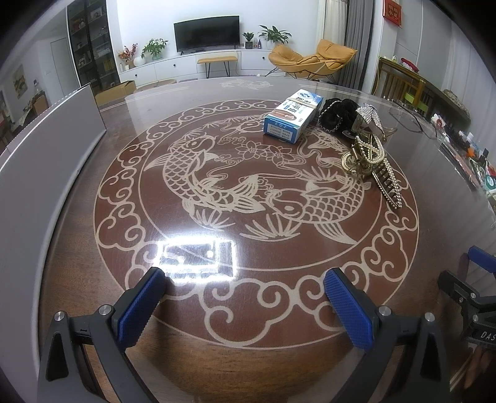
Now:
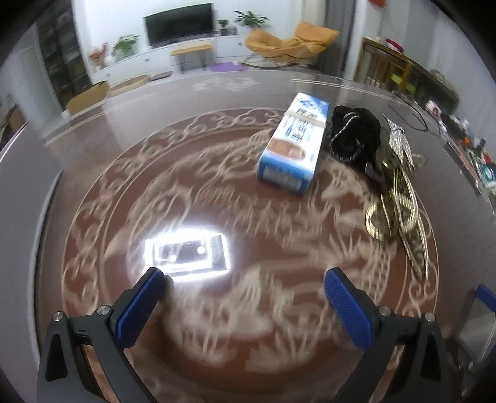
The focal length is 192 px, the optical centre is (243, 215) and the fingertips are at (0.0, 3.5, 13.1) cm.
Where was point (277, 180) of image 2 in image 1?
[276, 133]
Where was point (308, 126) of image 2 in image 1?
[302, 106]
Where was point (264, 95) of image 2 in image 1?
[277, 93]
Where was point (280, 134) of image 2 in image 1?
[280, 107]
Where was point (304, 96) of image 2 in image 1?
[303, 91]
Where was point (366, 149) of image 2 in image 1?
[345, 121]
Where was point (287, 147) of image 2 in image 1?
[283, 114]
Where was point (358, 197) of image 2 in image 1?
[338, 151]
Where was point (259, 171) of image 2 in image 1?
[264, 127]
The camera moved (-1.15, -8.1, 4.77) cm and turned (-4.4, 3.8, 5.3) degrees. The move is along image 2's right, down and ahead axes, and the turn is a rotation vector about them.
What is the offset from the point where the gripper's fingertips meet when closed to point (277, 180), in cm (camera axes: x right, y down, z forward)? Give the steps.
Same point in image 1: (276, 133)
Lens distortion: too large to triangulate
Depth ≈ 14.2 cm
Right of the camera = (x - centre x) · depth / focal length = (277 - 243) · 14.2 / 192 = 2.5 cm
Down from the camera = (y - centre y) · depth / focal length = (180 - 215) · 14.2 / 192 = -2.6 cm
Offset = (right, down, depth) - fingertips = (2.5, -2.6, 14.2) - (0.0, 3.5, 13.1) = (2.5, -6.1, 1.1) cm
Between the fingers? no
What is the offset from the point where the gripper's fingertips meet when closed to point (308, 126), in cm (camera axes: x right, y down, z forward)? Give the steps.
Same point in image 1: (302, 106)
Lens distortion: too large to triangulate
Depth ≈ 15.5 cm
Right of the camera ≈ 6.0 cm
Down from the camera ≈ -8.2 cm
Offset = (right, down, depth) - fingertips = (6.0, -8.2, 15.5) - (0.0, 3.5, 13.1) = (6.0, -11.7, 2.4) cm
Between the fingers? no
